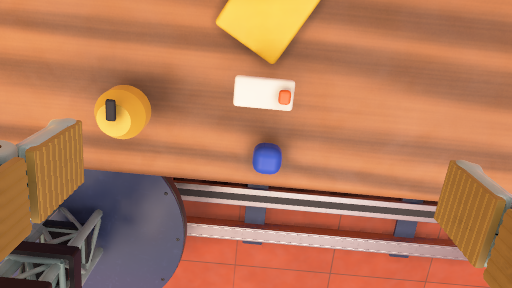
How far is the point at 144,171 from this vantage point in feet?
1.39

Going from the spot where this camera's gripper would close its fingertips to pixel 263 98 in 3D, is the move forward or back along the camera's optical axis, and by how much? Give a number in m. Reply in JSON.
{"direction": "forward", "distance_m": 0.139}

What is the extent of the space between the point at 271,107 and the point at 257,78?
1.06 inches

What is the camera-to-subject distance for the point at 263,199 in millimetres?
1180

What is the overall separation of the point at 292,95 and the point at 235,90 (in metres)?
0.05

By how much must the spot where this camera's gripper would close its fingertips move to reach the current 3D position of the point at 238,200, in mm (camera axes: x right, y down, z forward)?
(-54, 148, 978)

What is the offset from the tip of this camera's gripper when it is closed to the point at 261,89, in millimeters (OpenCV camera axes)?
(1, -58, 137)

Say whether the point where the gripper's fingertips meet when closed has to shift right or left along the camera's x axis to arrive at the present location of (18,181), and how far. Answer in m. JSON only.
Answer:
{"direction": "left", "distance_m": 0.089}

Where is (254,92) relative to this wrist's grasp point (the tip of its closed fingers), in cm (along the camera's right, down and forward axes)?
(-0.5, -5.5, 13.8)

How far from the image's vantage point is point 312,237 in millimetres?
1206

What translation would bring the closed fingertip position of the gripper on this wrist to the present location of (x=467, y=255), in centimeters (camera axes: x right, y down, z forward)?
(8.7, 3.5, -2.7)

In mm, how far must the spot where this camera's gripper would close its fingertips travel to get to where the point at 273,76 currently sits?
197

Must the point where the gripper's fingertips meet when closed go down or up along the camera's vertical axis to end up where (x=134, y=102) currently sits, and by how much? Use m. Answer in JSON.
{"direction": "up", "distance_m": 0.047}

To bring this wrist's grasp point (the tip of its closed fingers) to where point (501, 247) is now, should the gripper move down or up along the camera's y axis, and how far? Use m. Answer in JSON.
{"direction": "down", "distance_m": 0.026}

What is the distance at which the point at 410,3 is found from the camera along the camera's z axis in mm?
362

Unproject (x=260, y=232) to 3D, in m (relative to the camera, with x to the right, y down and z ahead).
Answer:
(0.013, 0.256, 1.204)

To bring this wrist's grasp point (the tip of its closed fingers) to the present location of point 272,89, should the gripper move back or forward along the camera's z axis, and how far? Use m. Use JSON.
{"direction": "forward", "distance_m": 0.136}

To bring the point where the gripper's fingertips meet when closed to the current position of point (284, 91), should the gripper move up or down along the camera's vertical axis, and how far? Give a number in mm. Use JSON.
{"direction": "up", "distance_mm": 55}

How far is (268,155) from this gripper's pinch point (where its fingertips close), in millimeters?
179

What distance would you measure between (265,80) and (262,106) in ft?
0.07
